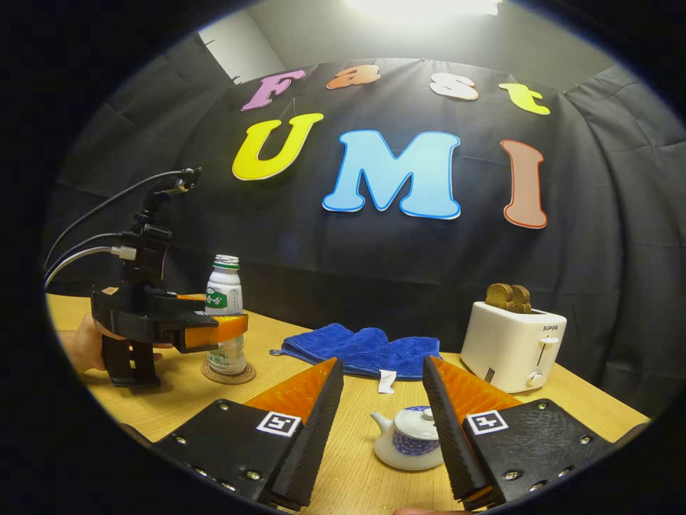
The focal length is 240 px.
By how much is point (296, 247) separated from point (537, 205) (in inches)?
27.75

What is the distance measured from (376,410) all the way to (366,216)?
1.626ft

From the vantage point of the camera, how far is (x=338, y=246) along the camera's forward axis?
60.0cm

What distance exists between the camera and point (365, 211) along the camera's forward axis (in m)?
0.585

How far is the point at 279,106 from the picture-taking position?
76.1cm

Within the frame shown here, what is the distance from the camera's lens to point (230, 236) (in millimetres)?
696

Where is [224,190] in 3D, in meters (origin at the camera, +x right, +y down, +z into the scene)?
(-0.442, -0.272, 0.715)

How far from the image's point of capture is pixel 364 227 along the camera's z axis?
582 millimetres

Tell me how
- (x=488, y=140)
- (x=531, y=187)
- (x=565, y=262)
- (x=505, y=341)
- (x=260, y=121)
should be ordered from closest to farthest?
1. (x=505, y=341)
2. (x=565, y=262)
3. (x=531, y=187)
4. (x=488, y=140)
5. (x=260, y=121)

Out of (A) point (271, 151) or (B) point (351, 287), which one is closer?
(B) point (351, 287)

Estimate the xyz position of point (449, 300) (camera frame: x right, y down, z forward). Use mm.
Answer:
(262, 122, 508)

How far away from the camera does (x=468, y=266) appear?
1.643 feet

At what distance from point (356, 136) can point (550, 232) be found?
67.5 cm

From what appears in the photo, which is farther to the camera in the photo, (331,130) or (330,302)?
(331,130)

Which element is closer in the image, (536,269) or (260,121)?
(536,269)

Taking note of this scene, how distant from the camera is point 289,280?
64.0 centimetres

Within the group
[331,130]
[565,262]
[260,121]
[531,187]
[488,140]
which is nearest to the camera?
[565,262]

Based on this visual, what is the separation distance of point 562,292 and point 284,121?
44.73 inches

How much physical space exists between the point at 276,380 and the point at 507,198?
712mm

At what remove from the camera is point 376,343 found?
0.443m

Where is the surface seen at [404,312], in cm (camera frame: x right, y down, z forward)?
(15.3, 15.9, 54.0)

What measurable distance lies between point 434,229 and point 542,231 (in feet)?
1.062

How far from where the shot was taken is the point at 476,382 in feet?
0.293
